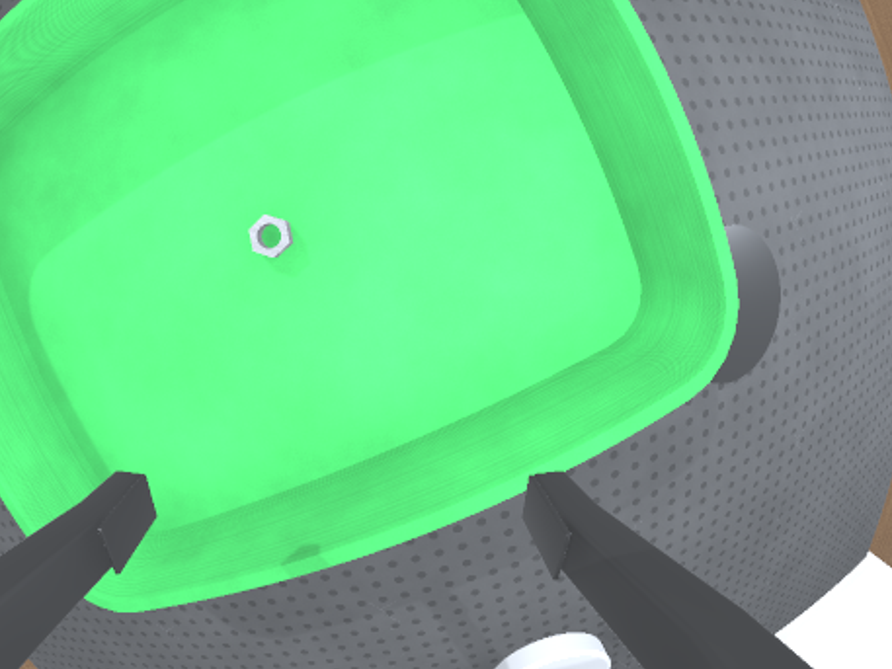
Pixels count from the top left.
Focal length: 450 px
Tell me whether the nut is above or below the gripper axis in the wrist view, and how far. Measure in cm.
6.0 cm up.
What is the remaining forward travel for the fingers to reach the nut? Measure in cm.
~9.3 cm.
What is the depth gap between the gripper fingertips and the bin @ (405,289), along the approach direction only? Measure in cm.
~9.8 cm.
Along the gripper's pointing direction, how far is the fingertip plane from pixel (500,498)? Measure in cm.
~3.4 cm.
